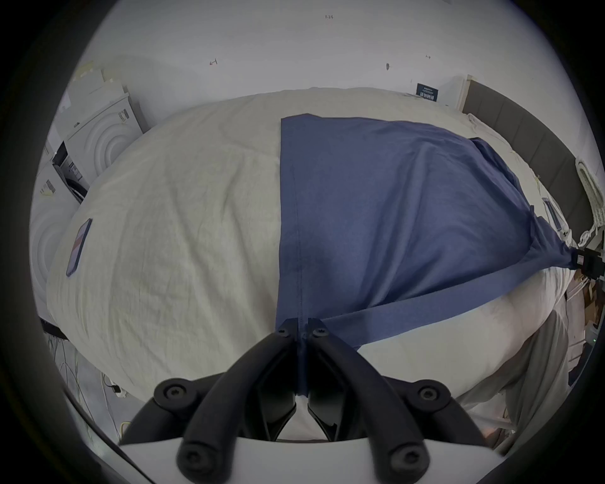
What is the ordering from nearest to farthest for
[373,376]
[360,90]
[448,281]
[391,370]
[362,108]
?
[373,376], [391,370], [448,281], [362,108], [360,90]

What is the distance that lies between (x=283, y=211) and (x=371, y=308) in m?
0.14

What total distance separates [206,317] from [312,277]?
0.11 meters

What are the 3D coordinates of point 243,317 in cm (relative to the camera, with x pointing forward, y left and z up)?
(14.4, 5.3, -6.6)

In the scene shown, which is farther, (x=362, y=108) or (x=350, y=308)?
(x=362, y=108)

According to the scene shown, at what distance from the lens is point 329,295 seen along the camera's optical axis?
14.8 centimetres

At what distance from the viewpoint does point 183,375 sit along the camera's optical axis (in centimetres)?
11.3

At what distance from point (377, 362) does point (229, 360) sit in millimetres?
129

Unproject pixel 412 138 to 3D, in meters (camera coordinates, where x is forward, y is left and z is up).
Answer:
(0.301, -0.239, 0.228)

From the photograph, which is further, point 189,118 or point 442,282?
point 189,118

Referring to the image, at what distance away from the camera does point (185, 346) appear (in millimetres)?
128

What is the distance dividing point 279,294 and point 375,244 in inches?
4.14

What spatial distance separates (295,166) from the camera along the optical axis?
253 millimetres

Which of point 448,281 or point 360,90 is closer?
point 448,281

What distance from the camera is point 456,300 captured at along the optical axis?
0.428 feet

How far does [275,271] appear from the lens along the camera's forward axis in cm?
16.8

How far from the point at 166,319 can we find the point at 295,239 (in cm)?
16.7

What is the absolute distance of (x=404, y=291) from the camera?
14.3 cm

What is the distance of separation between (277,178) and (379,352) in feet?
0.80

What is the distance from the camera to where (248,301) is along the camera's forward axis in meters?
0.15

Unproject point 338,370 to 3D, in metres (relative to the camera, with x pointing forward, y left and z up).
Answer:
(0.059, -0.014, -0.052)

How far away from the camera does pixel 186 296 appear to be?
0.507 ft

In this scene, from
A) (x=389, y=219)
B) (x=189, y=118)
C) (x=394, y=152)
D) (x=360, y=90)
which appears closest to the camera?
(x=389, y=219)
